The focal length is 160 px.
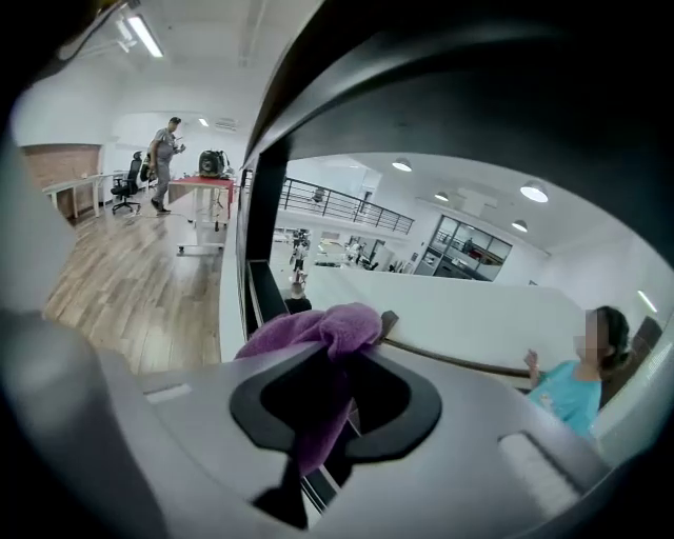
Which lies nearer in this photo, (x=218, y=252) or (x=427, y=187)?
(x=218, y=252)

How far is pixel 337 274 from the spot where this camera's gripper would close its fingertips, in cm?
248.0

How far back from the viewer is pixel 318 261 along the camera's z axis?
582.8 cm

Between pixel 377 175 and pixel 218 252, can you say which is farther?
pixel 377 175

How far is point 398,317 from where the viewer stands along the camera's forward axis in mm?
1643

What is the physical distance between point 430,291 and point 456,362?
2.291 ft

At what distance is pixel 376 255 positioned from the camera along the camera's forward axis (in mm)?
8890

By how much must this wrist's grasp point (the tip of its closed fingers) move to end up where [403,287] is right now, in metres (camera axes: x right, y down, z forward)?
(0.684, 0.203, 1.526)

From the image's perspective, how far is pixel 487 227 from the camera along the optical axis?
182.69 inches

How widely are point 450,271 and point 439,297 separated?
6.101 m

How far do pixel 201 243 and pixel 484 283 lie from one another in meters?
2.796

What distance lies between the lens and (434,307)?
1344mm

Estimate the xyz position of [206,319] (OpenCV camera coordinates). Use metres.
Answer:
(-0.884, 0.364, 0.824)

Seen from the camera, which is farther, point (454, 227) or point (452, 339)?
point (454, 227)

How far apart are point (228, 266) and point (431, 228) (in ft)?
25.141

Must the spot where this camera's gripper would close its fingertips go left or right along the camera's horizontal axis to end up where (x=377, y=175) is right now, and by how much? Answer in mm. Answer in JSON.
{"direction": "right", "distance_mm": 1389}

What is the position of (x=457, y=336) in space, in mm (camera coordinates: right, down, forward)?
(1020, 634, 1131)

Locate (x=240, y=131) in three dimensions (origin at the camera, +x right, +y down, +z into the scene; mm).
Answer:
(-4358, -5779, 4914)

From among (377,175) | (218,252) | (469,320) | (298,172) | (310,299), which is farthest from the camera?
(298,172)

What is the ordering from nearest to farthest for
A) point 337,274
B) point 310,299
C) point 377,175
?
point 337,274 → point 310,299 → point 377,175

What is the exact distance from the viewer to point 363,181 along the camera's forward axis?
6.079 meters

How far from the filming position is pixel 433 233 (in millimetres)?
6577

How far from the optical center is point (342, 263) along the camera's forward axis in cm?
660.8

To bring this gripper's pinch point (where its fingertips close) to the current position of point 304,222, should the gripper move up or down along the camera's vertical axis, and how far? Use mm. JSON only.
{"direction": "up", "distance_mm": 1230}

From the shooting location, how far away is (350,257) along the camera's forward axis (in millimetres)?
6815

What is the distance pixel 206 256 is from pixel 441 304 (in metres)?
2.426

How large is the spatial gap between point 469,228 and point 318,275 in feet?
21.105
